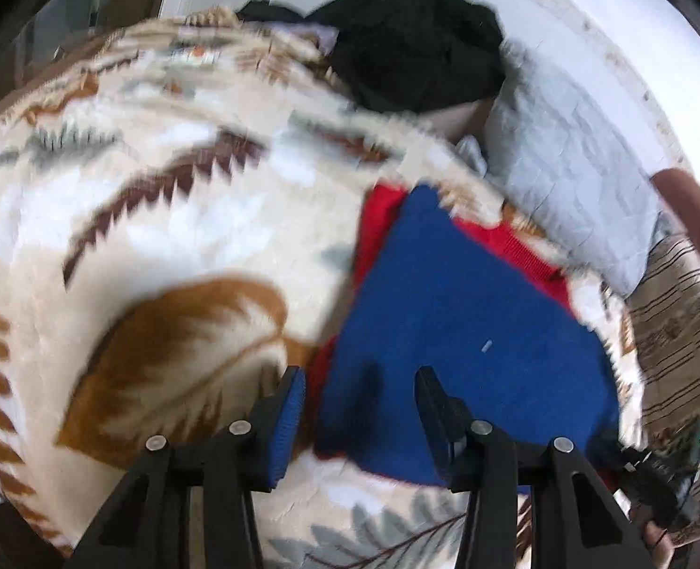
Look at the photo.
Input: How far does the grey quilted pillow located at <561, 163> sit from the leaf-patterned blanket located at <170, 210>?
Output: 0.552 m
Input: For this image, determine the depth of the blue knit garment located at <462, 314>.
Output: 0.196 m
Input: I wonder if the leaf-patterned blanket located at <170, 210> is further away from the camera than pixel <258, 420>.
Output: Yes
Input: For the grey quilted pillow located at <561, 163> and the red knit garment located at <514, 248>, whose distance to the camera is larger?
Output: The grey quilted pillow
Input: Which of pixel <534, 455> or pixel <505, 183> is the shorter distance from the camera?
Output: Pixel <534, 455>
